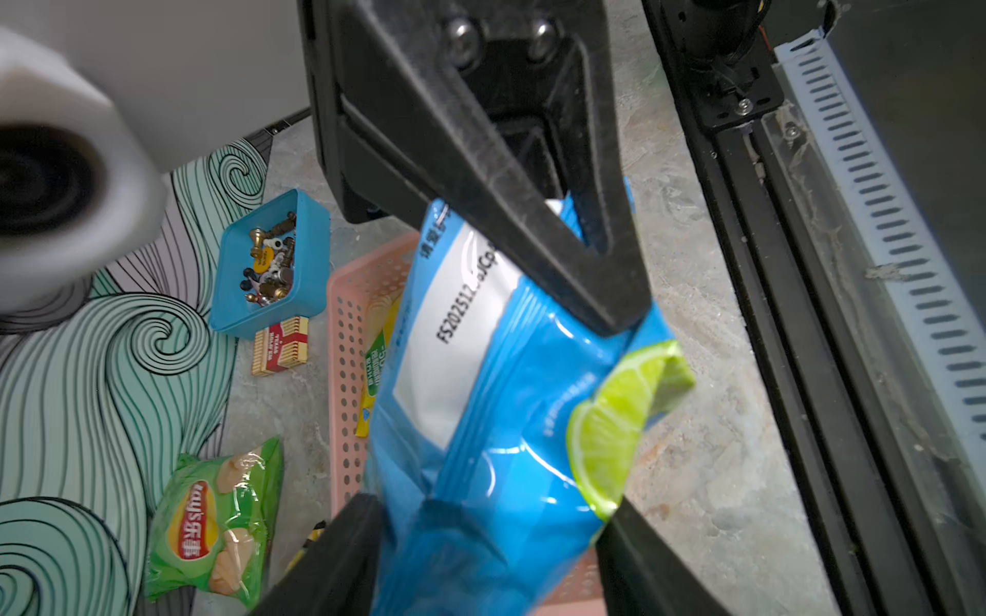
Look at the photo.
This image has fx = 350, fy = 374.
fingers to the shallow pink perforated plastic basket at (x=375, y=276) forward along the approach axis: 33.5 cm
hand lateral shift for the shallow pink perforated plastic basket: left: 13.6 cm
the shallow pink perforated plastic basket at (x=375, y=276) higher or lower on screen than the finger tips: higher
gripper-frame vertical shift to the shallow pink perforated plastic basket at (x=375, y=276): down: 6.6 cm
